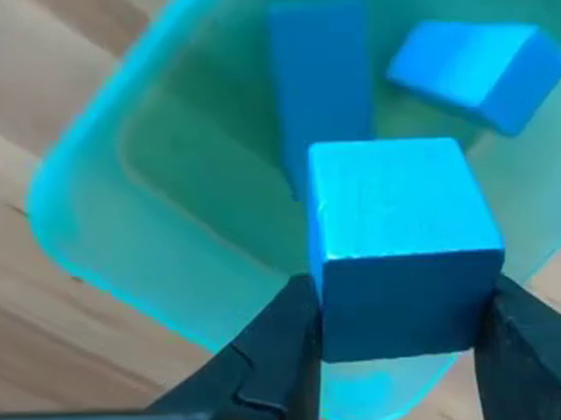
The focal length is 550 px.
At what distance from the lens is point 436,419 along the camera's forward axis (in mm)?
265

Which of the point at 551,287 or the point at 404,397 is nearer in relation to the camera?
the point at 404,397

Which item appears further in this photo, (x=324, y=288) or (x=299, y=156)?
(x=299, y=156)

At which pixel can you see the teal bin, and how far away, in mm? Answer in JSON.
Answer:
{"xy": [175, 151], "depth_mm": 205}

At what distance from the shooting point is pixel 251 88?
0.20 metres

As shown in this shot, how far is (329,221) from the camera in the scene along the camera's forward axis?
86 mm

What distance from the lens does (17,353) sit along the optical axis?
0.22 metres

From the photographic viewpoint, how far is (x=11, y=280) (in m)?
0.21

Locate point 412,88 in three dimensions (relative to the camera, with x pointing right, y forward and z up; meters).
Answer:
(0.044, 0.177, 0.040)

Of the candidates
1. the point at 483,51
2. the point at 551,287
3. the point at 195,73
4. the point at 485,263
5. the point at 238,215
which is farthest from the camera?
the point at 551,287

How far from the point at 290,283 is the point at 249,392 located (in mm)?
39

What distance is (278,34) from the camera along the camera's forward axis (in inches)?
6.43

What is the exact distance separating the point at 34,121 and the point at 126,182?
36 millimetres

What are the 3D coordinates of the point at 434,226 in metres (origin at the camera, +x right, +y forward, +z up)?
(0.024, 0.084, -0.003)

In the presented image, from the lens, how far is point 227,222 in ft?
0.71

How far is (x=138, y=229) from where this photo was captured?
0.613ft

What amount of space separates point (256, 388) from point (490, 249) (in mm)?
40

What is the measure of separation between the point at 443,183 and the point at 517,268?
0.10 meters
